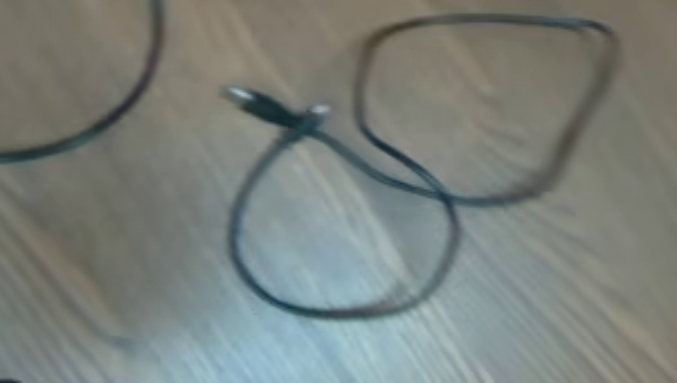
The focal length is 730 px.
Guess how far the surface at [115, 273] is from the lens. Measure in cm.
Estimated at 43.3 cm.
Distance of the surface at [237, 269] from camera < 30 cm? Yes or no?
no
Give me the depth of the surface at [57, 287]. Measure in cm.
42.5 cm or so.
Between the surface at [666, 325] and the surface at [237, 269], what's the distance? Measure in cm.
It's about 31.5 cm.
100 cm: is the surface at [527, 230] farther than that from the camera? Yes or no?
no
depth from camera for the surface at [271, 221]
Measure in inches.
Approximately 18.0 in.
